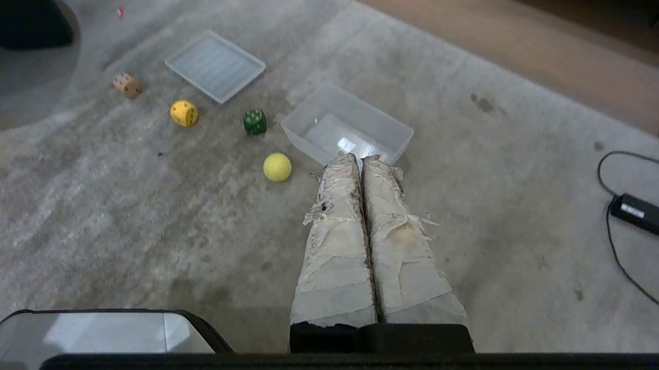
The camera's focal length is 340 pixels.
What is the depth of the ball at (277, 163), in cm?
77.4
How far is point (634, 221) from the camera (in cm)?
71.5
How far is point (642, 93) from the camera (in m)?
0.89
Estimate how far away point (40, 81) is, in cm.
100.0
